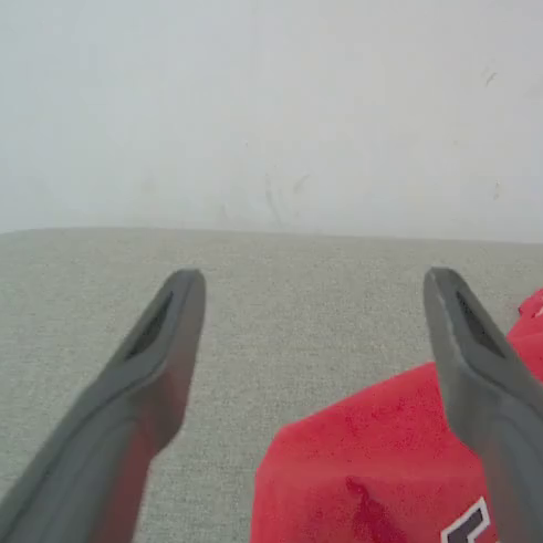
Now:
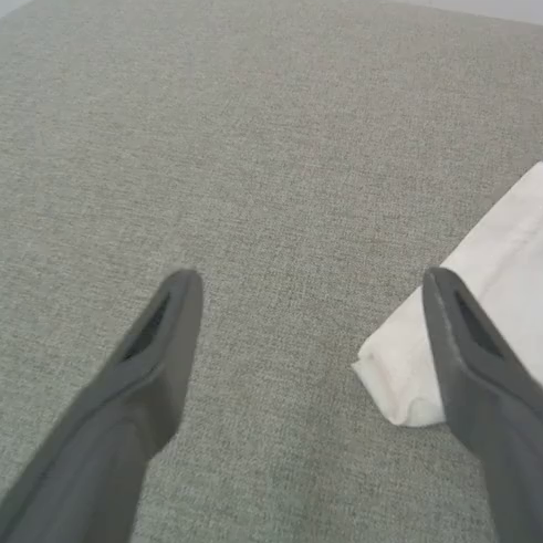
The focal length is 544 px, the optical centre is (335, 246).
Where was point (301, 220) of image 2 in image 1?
[162, 537]
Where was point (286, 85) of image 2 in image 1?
hidden
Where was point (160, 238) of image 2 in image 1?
out of view
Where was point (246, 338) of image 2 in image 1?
out of view
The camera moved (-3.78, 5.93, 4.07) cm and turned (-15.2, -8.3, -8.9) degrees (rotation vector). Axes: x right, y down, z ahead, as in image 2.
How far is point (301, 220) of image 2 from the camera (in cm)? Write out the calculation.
Same point in image 1: (162, 537)
Lens distortion: small
Corrected for the turn = (162, 537) rotated by (15.2, 8.3, 8.9) degrees = (230, 345)
Shift in y = 345 − 220 = 125 px
Pixels from centre = 345 − 246 = 99 px
Depth = (focal length × move down − pixels from centre × move ahead) ÷ shift = (544 × 5.93 − 99 × 4.07) ÷ 125 = (3225.92 − 402.93) ÷ 125 = 2822.99 ÷ 125 = 22.6 cm
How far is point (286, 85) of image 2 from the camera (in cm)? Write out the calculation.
Same point in image 1: hidden, so can't triangulate
Estimated depth ≈ 29.6 cm
